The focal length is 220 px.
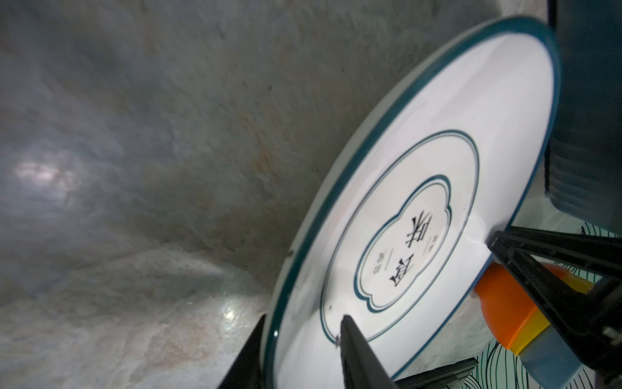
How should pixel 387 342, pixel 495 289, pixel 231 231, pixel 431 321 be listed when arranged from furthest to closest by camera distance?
pixel 495 289 → pixel 431 321 → pixel 387 342 → pixel 231 231

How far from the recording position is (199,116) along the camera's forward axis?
2.63 inches

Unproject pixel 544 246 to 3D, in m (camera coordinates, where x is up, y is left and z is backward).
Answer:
(-0.028, -0.158, -0.144)

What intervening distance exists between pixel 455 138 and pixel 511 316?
0.259 metres

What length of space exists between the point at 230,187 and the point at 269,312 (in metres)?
0.044

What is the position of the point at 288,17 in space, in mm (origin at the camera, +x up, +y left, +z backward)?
(53, 6, -67)

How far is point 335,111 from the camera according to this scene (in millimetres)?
88

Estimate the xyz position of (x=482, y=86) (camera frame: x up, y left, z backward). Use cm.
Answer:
(4.2, -7.0, -8.6)

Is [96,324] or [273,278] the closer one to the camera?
[96,324]

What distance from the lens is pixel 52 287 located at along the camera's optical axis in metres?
0.066

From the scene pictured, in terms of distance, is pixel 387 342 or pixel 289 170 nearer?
pixel 289 170

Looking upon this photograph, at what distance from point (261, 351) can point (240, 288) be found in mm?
34

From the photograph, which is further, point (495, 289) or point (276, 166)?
point (495, 289)

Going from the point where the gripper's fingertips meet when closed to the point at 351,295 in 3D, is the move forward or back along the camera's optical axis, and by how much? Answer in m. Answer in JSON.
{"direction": "forward", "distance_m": 0.025}

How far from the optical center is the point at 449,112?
0.087 meters

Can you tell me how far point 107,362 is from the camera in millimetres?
85

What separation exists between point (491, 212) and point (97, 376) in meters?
0.238

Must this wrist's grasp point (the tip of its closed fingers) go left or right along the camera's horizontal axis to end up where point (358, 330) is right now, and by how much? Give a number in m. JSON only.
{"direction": "right", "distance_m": 0.021}

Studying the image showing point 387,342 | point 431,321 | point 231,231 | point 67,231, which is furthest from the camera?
point 431,321

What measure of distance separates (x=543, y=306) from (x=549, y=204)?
0.809 feet

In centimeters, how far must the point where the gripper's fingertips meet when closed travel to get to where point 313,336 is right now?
1.6

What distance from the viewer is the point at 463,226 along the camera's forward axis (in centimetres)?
15.7

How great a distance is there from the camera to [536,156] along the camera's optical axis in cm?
14.5

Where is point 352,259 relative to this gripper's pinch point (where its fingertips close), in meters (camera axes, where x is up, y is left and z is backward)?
(0.024, -0.024, -0.014)

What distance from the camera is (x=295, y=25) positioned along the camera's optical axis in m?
0.069

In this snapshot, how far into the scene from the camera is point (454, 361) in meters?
0.456
